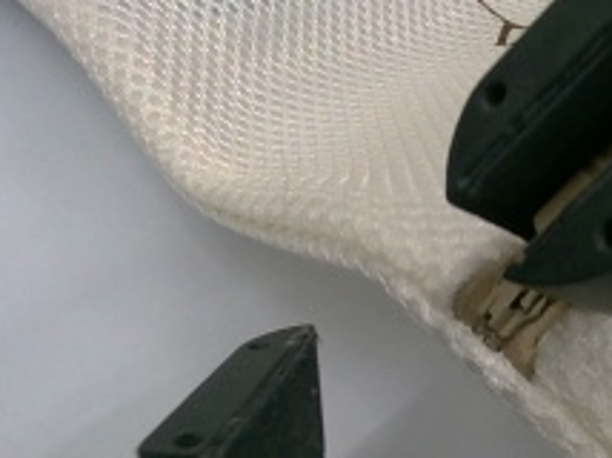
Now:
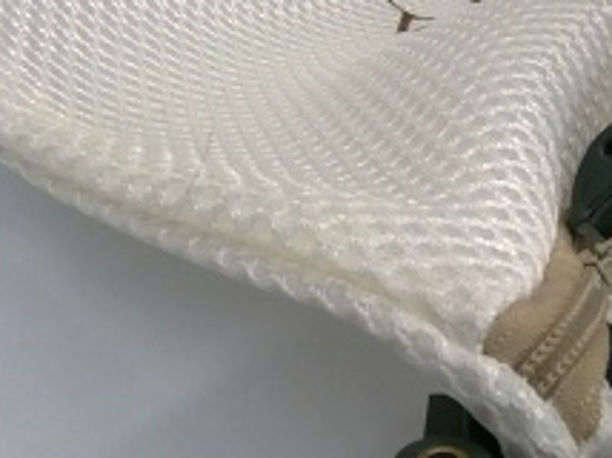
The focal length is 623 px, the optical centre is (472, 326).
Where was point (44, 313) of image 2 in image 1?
[208, 295]
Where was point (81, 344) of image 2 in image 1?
[232, 318]
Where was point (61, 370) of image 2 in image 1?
[218, 337]
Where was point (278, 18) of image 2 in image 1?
[390, 47]
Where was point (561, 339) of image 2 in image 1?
moved
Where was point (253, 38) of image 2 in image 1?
[368, 66]
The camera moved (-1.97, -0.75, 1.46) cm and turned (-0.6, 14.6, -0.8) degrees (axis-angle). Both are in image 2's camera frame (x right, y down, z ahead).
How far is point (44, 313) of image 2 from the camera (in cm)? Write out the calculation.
Match in image 1: (208, 295)
Lens distortion: small
Corrected for the turn = (208, 295) rotated by (0.6, -14.6, 0.8) degrees = (-7, 277)
Disparity in x = -7 - 44 = -51 px
Pixels from centre = -7 - 472 = -479 px
Depth = (focal length · move right - pixels from centre · move ahead) / disparity = (623 · (-1.97) - (-479) · 1.46) / (-51) = (-1227.31 - (-699.34)) / (-51) = -527.97 / (-51) = 10.4 cm
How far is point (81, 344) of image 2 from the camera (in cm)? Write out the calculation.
Match in image 1: (232, 318)
Lens distortion: small
Corrected for the turn = (232, 318) rotated by (0.6, -14.6, 0.8) degrees = (25, 305)
Disparity in x = 25 - 81 = -56 px
Pixels from centre = 25 - 472 = -447 px
Depth = (focal length · move right - pixels from centre · move ahead) / disparity = (623 · (-1.97) - (-447) · 1.46) / (-56) = (-1227.31 - (-652.62)) / (-56) = -574.69 / (-56) = 10.3 cm
